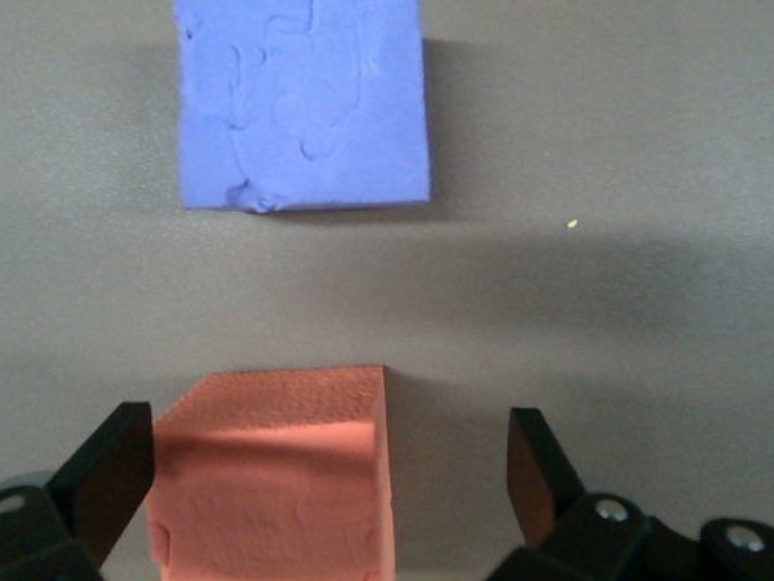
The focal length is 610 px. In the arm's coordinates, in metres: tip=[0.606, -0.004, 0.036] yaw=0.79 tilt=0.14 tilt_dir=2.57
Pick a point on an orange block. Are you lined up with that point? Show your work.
Orange block: pixel (273, 491)
Where the gripper would land: (331, 442)
Gap right in the image: about -0.013 m
Gap up in the image: about -0.006 m
Image right, in the arm's axes = (cos(yaw), sin(yaw)) = (cos(0.79), sin(0.79)) = (0.704, 0.710)
Image up, in the arm's axes = (-sin(yaw), cos(yaw)) = (-0.710, 0.704)
Move = gap right * image right + gap up * image up = -0.013 * (0.704, 0.710) + (-0.006) * (-0.710, 0.704) = (-0.005, -0.013) m
Target = tip + move = (0.606, -0.004) + (-0.005, -0.013) = (0.601, -0.017) m
Length of the move = sqrt((-0.005)^2 + (-0.013)^2) = 0.014 m
Lined up (within 0.02 m)? 0.014 < 0.02, so yes
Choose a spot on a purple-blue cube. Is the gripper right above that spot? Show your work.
Purple-blue cube: pixel (304, 117)
Where the gripper would land: (331, 442)
Gap right in the image: about -0.004 m
Gap up in the image: about 0.085 m
Image right, in the arm's axes = (cos(yaw), sin(yaw)) = (cos(0.79), sin(0.79)) = (0.704, 0.710)
Image up, in the arm's axes = (-sin(yaw), cos(yaw)) = (-0.710, 0.704)
Move = gap right * image right + gap up * image up = -0.004 * (0.704, 0.710) + 0.085 * (-0.710, 0.704) = (-0.063, 0.057) m
Target = tip + move = (0.606, -0.004) + (-0.063, 0.057) = (0.543, 0.053) m
Length of the move = sqrt((-0.063)^2 + 0.057^2) = 0.085 m
Lined up (within 0.02 m)? 0.085 >= 0.02, so no
